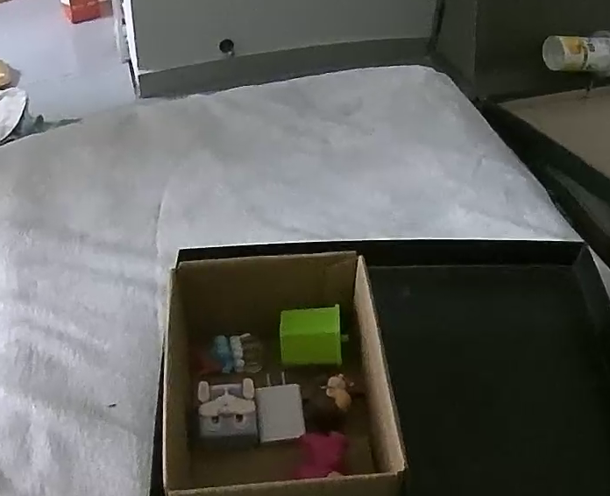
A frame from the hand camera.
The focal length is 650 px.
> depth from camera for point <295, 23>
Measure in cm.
In camera coordinates, point <295, 23> has a depth of 184.6 cm.
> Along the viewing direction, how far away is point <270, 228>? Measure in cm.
Looking through the camera, point <270, 228> is about 67.6 cm away.
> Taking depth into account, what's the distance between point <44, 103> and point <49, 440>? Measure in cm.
The distance from point <44, 103> to point <49, 440> is 165.4 cm.
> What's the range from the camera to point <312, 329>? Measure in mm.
Point <312, 329> appears at a camera distance of 502 mm.
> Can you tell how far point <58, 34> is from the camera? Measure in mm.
Relative to the camera, point <58, 34> sits at a depth of 2340 mm.
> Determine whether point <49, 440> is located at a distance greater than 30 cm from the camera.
yep
